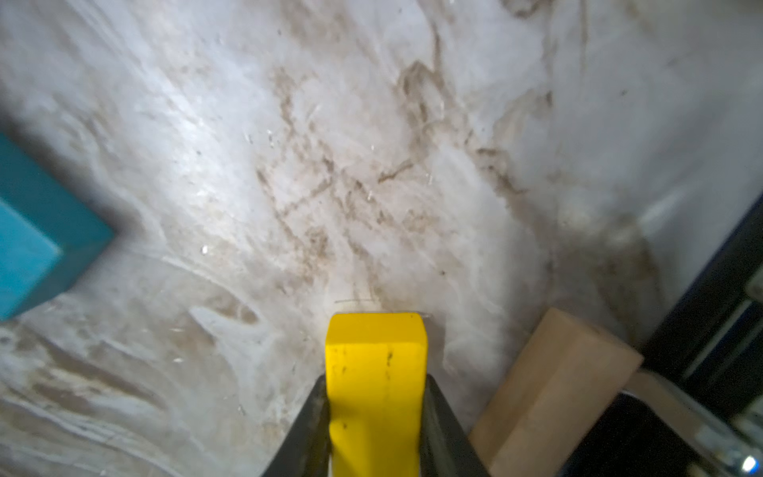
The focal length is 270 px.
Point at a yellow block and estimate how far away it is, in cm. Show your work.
Pixel: (374, 343)
Endpoints: (327, 394), (423, 394)
Apparent size = 423 - 327 = 96 px
Real size: about 2.8 cm
Depth = focal length * real size / apparent size = 270 * 2.8 / 96 = 7.9 cm
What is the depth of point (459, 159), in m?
0.08
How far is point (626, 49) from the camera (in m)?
0.07
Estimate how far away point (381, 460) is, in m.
0.08
